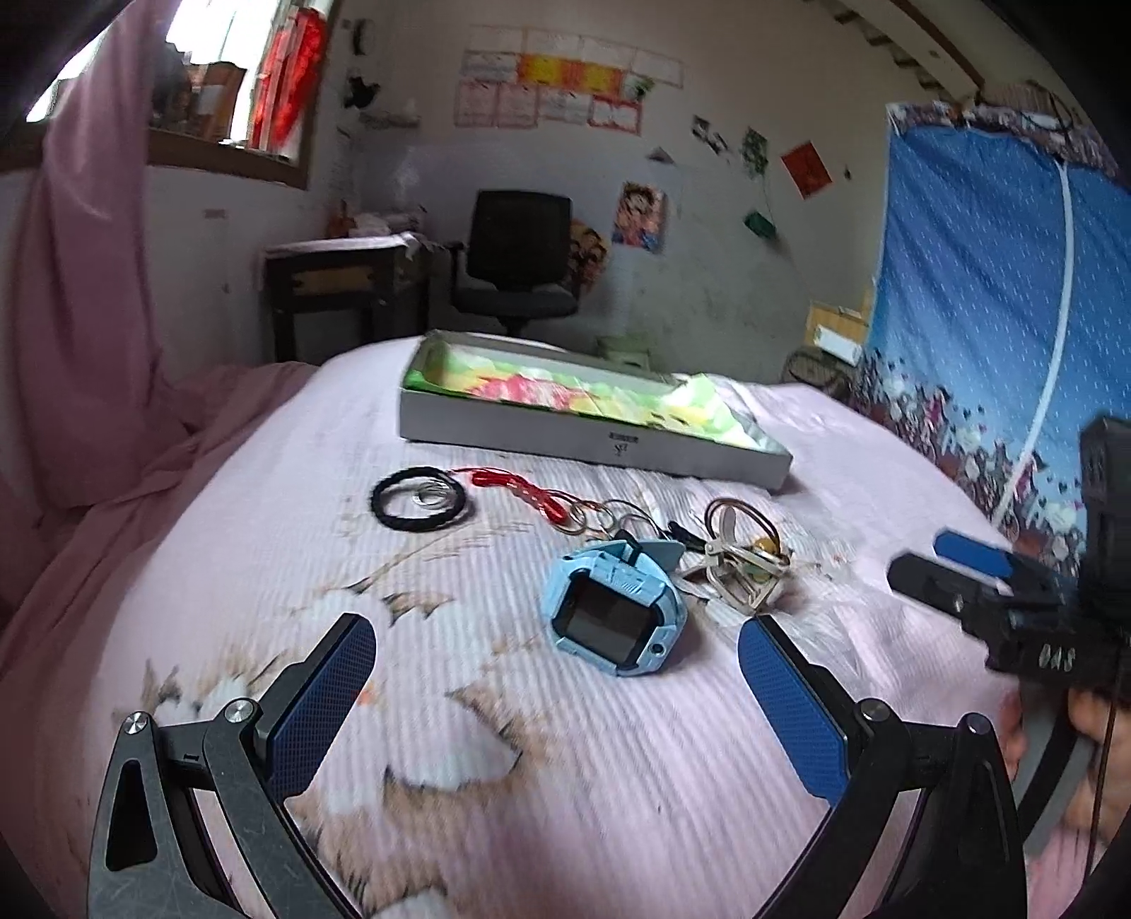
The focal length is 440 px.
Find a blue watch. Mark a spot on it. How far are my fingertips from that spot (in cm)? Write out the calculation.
Where the fingertips would meet: pixel (558, 606), depth: about 13.1 cm
Blue watch: pixel (614, 607), depth: about 15.9 cm
Ahead = object depth - fingertip depth = 15.9 - 13.1 = 2.8 cm
Right of the fingertips: about 2.1 cm
Down from the fingertips: about 0.8 cm
Straight-line distance = sqrt(ahead^2 + right^2 + down^2) = sqrt(2.8^2 + 2.1^2 + 0.8^2) = 3.6 cm
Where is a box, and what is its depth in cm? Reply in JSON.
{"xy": [437, 413], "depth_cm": 29.1}
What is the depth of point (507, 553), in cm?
20.8
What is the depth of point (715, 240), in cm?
207.4
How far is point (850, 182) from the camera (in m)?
1.875
